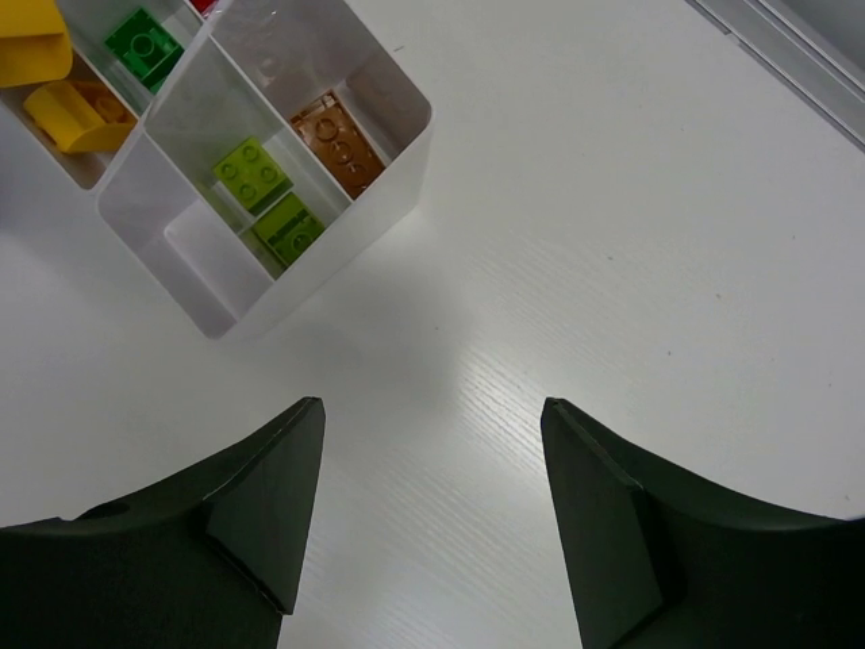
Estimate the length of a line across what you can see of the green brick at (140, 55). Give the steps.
Actual span ≈ 3.1 cm
Edge pixels: (127, 69), (165, 30)
Span in the image = √((165 - 127)² + (69 - 30)²) = 54 px
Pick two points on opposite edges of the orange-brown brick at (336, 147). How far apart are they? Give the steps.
Actual span ≈ 2.9 cm
Edge pixels: (320, 160), (359, 130)
Span in the image = √((359 - 320)² + (160 - 130)²) = 49 px
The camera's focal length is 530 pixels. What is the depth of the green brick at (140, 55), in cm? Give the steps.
Distance from the camera = focal length × actual span / span in the image = 530 × 3.1 / 54 = 30.4 cm
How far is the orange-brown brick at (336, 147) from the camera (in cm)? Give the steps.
Distance from the camera = focal length × actual span / span in the image = 530 × 2.9 / 49 = 31.4 cm
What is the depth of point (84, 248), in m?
0.325
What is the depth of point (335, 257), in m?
0.291
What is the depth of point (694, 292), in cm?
35.0
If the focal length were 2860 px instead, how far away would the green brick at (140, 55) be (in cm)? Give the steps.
Distance from the camera = focal length × actual span / span in the image = 2860 × 3.1 / 54 = 164.2 cm
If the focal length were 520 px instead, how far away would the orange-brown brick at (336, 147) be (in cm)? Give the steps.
Distance from the camera = focal length × actual span / span in the image = 520 × 2.9 / 49 = 30.8 cm
